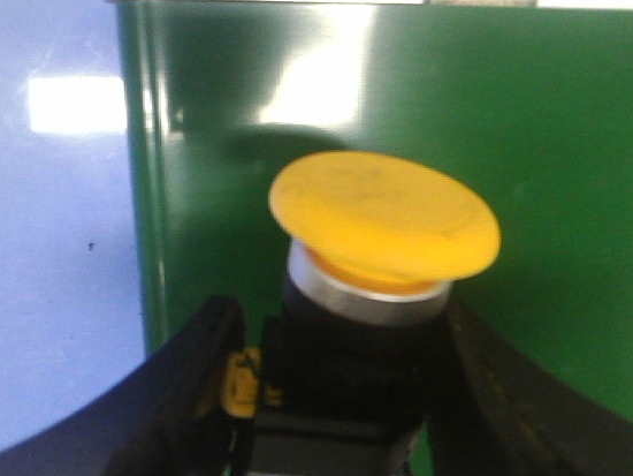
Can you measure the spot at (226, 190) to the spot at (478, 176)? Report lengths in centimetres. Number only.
7.1

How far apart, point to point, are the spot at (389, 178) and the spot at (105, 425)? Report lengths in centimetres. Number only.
7.1

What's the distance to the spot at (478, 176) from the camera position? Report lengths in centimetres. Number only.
15.9

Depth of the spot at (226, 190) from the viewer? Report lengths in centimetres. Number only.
14.8

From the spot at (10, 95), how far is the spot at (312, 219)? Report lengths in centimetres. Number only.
14.4

